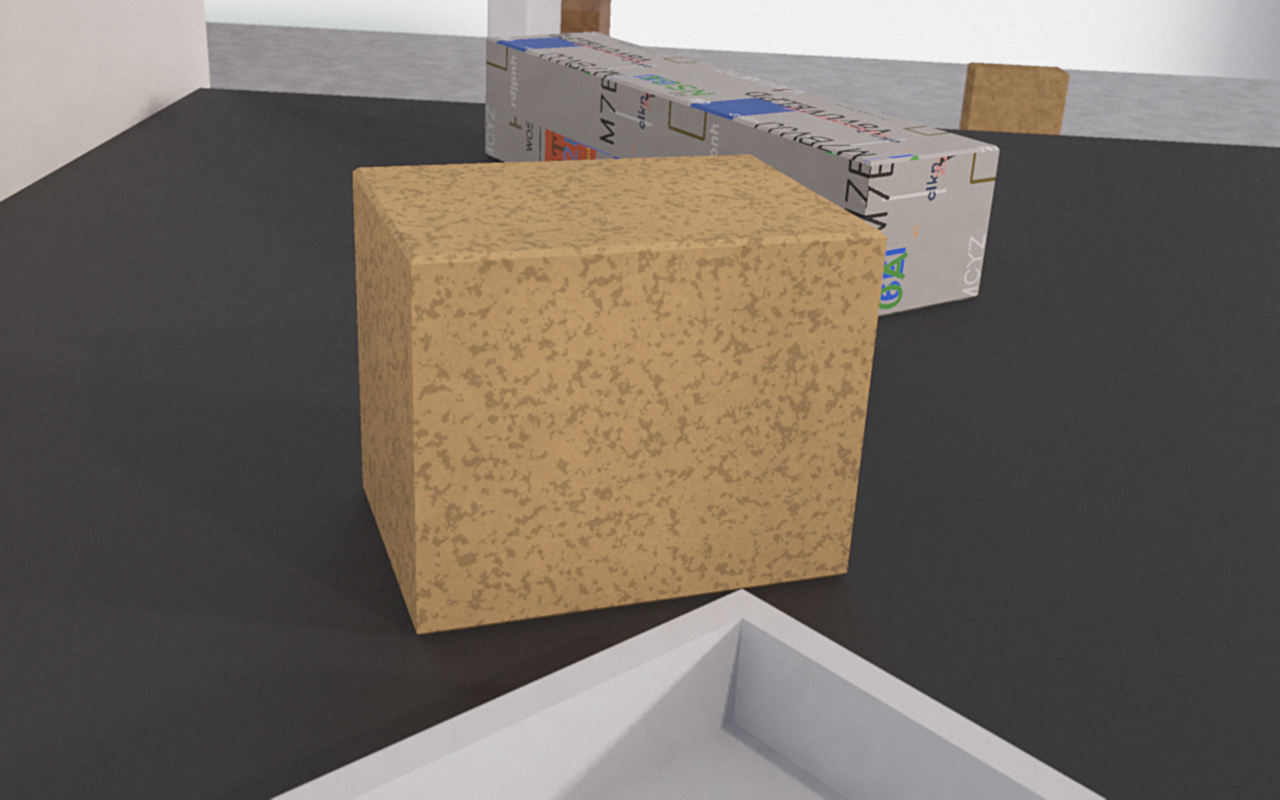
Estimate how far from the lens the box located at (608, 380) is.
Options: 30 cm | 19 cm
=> 19 cm
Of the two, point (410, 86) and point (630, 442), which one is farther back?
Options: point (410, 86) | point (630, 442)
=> point (410, 86)
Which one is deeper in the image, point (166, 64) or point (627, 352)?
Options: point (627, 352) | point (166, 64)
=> point (166, 64)
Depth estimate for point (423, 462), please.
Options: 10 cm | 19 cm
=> 19 cm
